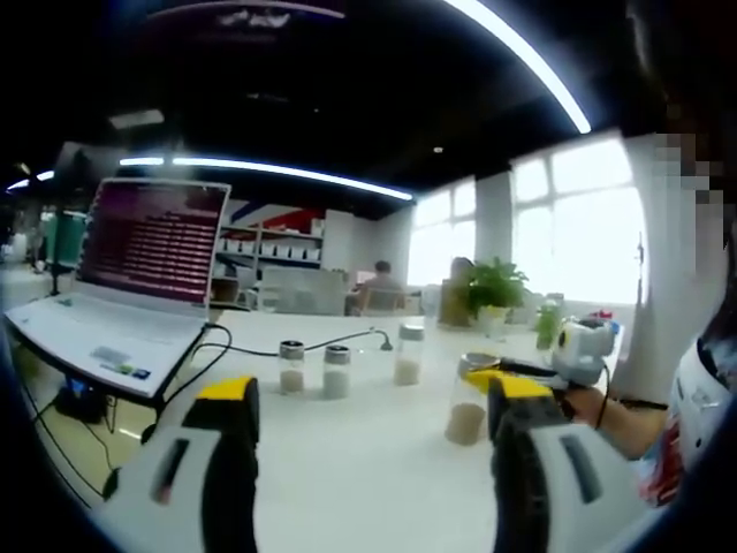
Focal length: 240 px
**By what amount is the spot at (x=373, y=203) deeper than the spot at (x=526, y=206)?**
10.7 feet

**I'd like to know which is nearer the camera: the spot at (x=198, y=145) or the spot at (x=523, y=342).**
the spot at (x=523, y=342)

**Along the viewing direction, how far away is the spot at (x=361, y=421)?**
1.0 feet

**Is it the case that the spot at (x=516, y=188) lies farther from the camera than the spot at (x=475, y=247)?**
no

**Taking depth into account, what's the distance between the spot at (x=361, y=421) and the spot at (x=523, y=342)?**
2.8 feet

